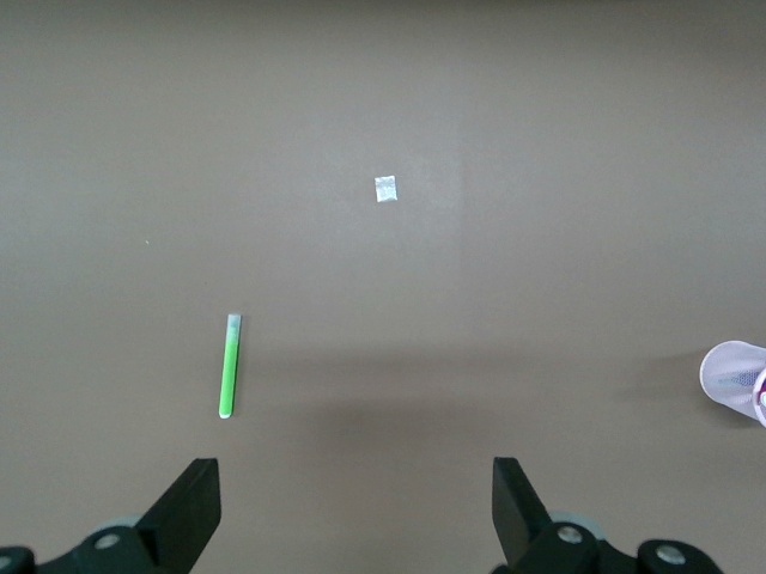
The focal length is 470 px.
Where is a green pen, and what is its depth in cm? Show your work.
Position in the image: (235, 319)
Opposite edges: (225, 418), (234, 314)
Apparent span = sqrt((234 - 225)**2 + (418 - 314)**2) = 104 px
Physical span ~ 13.2 cm
Distance = focal length * physical span / apparent span = 470 * 13.2 / 104 = 59.7 cm
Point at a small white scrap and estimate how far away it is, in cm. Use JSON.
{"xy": [384, 184], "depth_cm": 56.6}
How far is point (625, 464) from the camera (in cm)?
58.3
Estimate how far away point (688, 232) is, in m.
0.560
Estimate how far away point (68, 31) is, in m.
0.561
